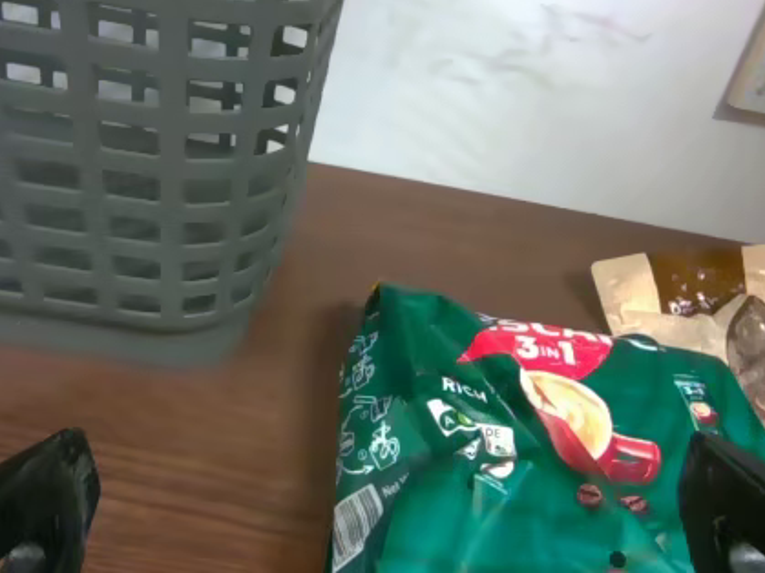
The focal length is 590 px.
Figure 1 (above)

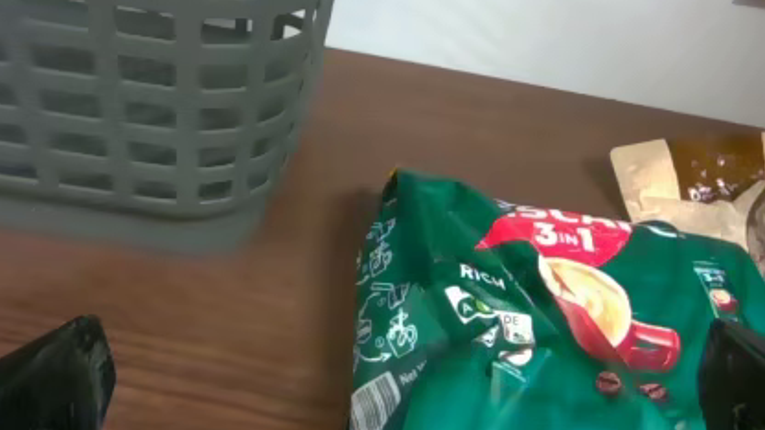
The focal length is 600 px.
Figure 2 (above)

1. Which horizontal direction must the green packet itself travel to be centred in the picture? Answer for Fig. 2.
left
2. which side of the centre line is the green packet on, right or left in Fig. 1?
right
